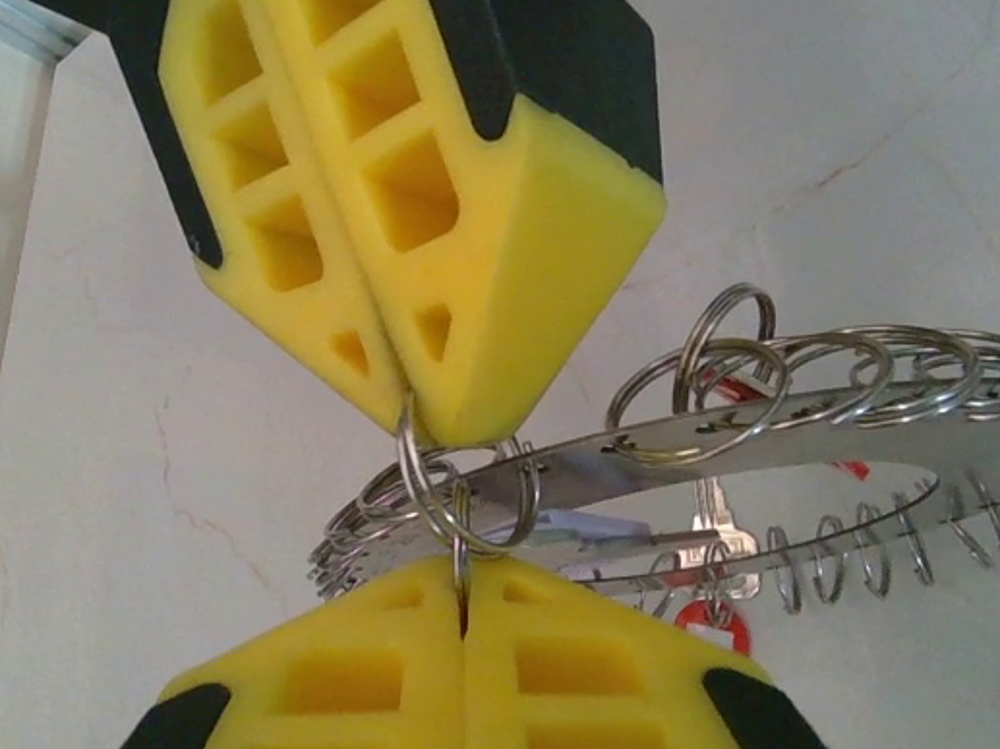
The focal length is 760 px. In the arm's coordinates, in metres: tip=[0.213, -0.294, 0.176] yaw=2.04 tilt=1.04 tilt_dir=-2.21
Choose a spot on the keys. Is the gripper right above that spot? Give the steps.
Keys: pixel (741, 585)
Going straight down, the gripper lands at: (817, 627)
Error right in the image ≈ -0.019 m
Error up in the image ≈ 0.012 m
Image right, in the arm's axes = (cos(yaw), sin(yaw)) = (cos(2.04), sin(2.04)) = (-0.452, 0.892)
Image up, in the arm's axes = (-sin(yaw), cos(yaw)) = (-0.892, -0.452)
Move = error right * image right + error up * image up = -0.019 * (-0.452, 0.892) + 0.012 * (-0.892, -0.452) = (-0.002, -0.022) m
New position = tip + move = (0.213, -0.294) + (-0.002, -0.022) = (0.211, -0.316) m
Distance to move = sqrt((-0.002)^2 + (-0.022)^2) = 0.022 m
Lined up (within 0.02 m)? 0.022 >= 0.02, so no
